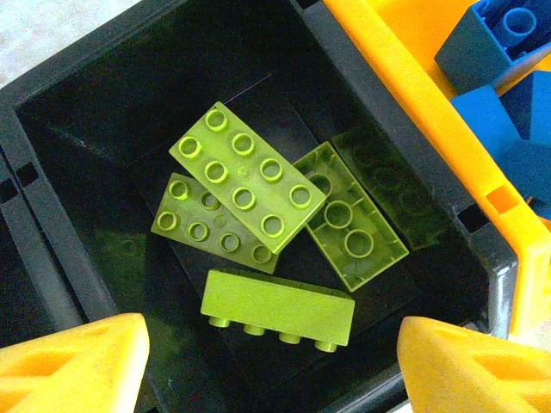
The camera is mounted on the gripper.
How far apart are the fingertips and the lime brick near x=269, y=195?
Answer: Around 5.9cm, I'd say.
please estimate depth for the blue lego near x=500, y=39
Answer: I'd say 14.6cm.
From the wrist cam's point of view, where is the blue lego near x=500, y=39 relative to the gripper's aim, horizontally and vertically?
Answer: Move 9.9cm right and 7.5cm up to align with the blue lego near x=500, y=39.
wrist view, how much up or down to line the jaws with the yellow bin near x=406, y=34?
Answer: Just 7.7cm up.
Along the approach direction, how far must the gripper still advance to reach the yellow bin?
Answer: 14.1cm ahead.
